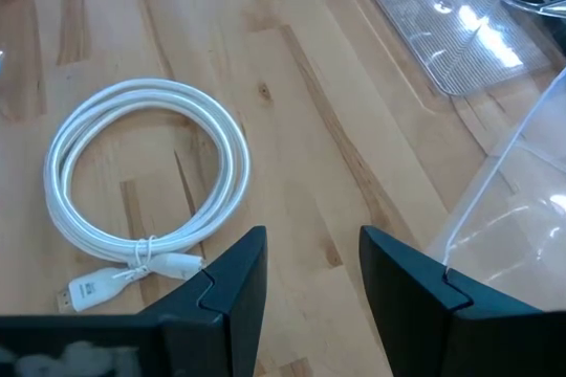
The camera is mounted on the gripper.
I'm aiming for the white coil @ (144, 167): left or right from here?
Answer: Left, as far as I can tell.
How far ahead along the tool axis is the white coil @ (144, 167) from the TCP? (Unit: cm)
Answer: Roughly 14.9 centimetres ahead of the tips.
